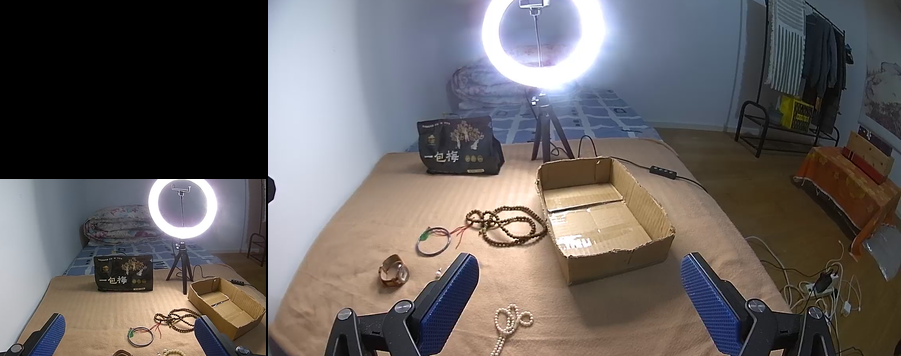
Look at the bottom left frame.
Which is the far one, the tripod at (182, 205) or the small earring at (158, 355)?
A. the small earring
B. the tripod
B.
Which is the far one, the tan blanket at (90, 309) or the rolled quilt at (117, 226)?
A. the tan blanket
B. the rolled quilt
B.
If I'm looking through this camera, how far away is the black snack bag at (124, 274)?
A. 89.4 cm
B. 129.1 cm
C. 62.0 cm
C.
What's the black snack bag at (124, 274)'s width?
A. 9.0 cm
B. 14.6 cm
B.
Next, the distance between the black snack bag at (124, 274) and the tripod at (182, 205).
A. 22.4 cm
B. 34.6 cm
B.
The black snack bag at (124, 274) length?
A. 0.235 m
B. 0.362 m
A.
